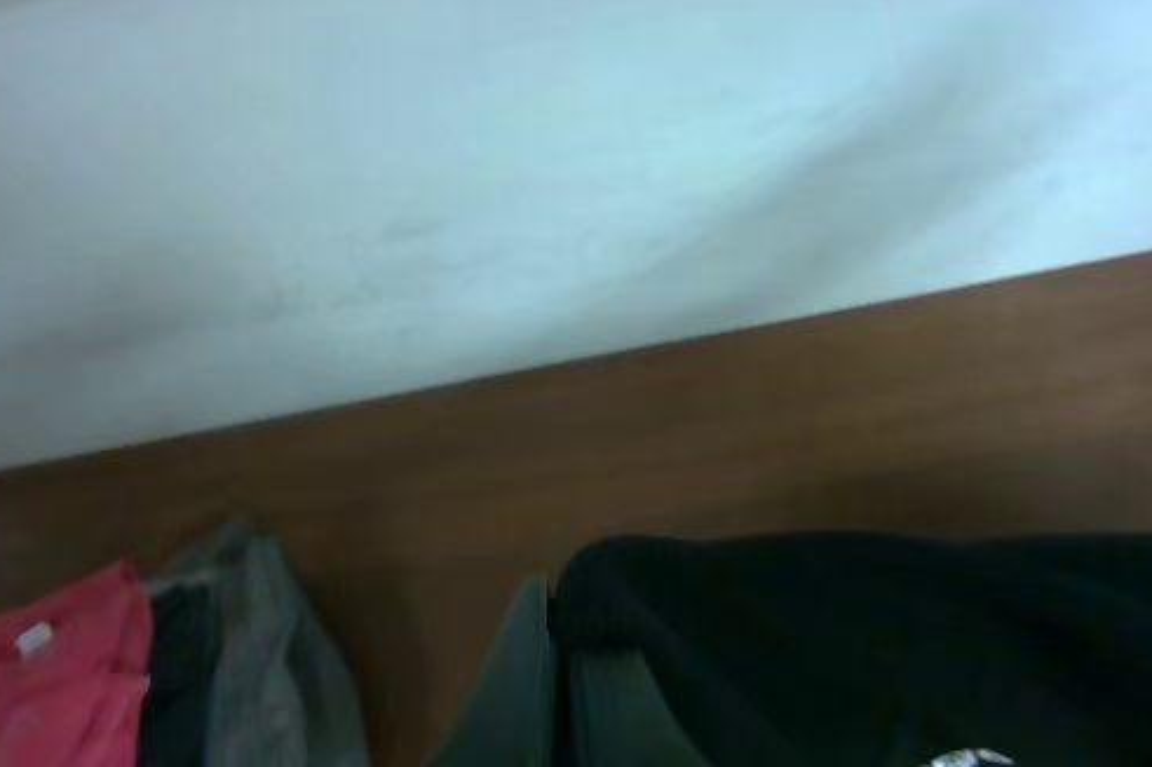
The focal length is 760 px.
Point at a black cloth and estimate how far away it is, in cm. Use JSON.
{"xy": [186, 627], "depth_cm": 45.5}
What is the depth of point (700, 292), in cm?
59.8
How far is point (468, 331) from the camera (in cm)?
60.0
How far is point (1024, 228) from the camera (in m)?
0.585
